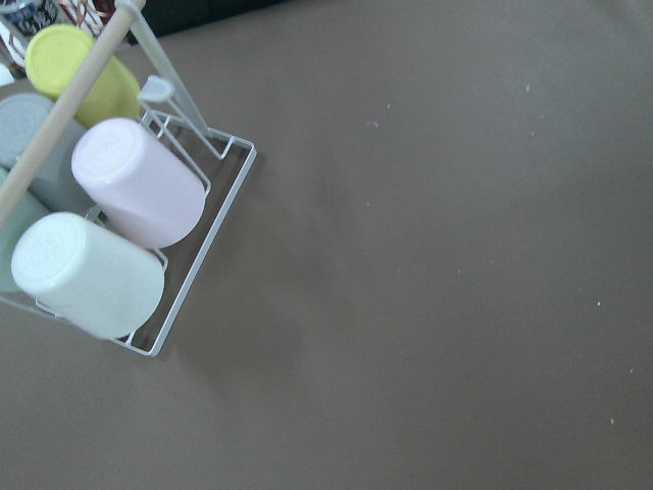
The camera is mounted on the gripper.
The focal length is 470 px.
camera-to-surface at x=361, y=144 distance - 50.5 cm.
the surface at x=603, y=393 camera depth - 40.2 cm.
camera depth of the surface at x=597, y=377 - 40.7 cm.
the surface at x=519, y=471 distance from lens - 38.6 cm.
the surface at x=43, y=387 camera depth - 43.8 cm.
